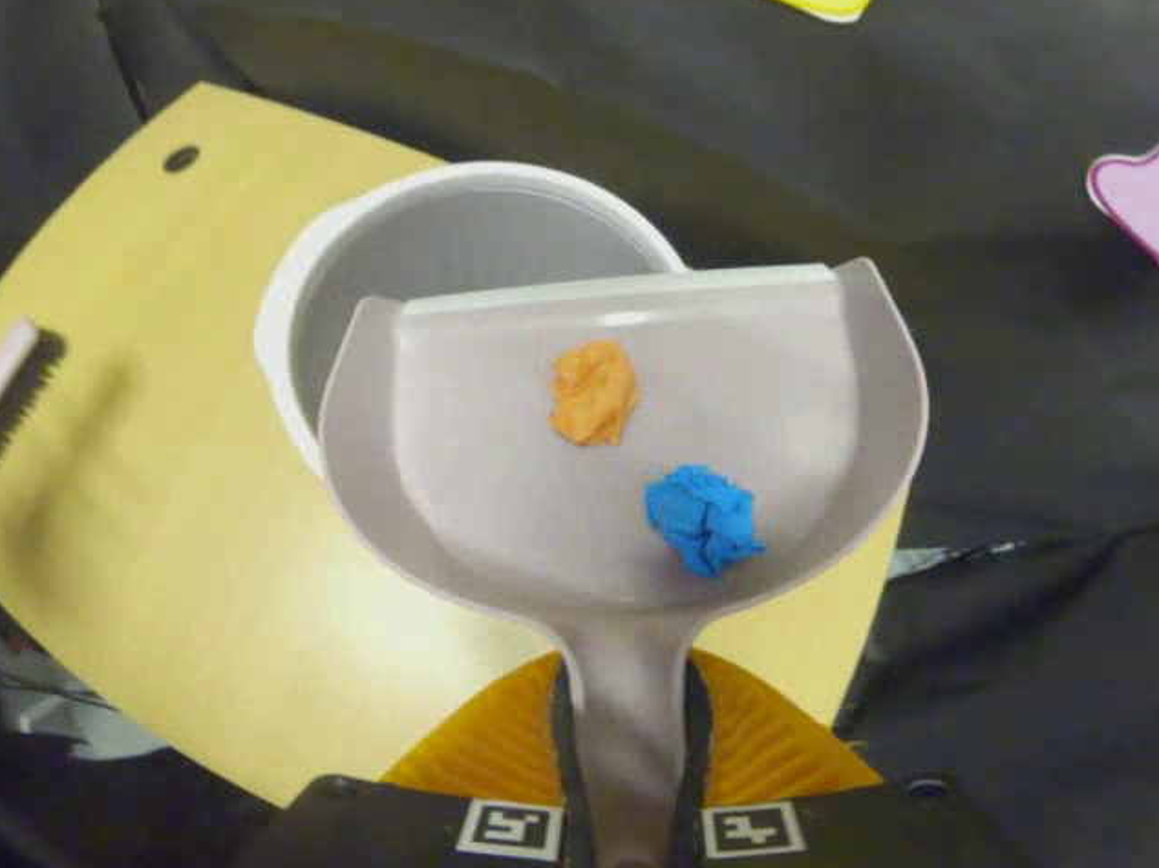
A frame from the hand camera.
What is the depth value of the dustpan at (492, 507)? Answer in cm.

Approximately 18.3 cm.

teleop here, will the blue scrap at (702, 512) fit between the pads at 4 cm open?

Yes.

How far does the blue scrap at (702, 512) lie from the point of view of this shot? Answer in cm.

Approximately 17.0 cm.

